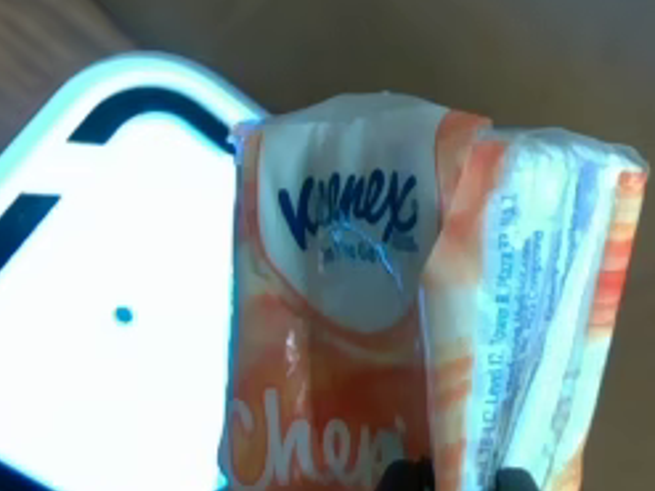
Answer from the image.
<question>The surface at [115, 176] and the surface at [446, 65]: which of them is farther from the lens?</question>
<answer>The surface at [446, 65], I'd say.</answer>
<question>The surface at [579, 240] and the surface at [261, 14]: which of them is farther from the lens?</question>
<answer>The surface at [261, 14], I'd say.</answer>
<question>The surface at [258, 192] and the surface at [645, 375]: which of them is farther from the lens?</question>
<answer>The surface at [645, 375], I'd say.</answer>
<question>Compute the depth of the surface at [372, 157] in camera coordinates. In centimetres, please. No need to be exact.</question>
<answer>The camera is 10 centimetres from the surface at [372, 157].</answer>
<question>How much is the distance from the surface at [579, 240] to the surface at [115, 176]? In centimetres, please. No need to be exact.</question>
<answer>I get 12 centimetres.</answer>
